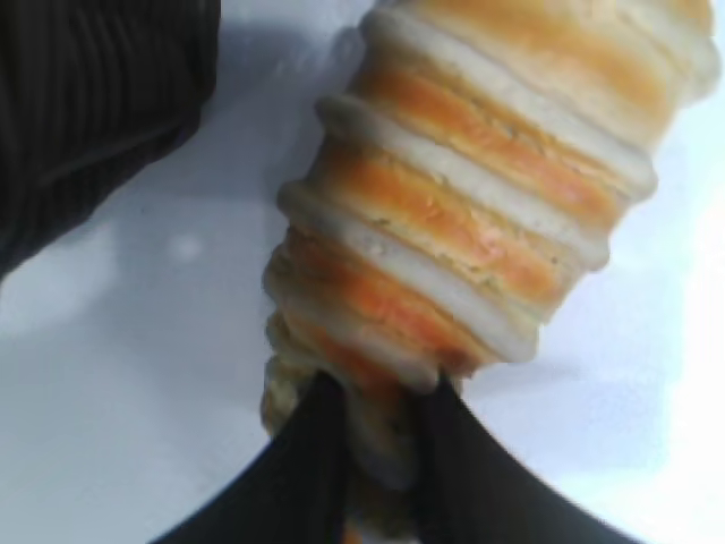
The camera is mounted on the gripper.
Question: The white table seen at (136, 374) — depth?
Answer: 7 in

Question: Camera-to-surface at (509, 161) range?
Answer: 4 in

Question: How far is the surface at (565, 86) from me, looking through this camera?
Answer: 4 in

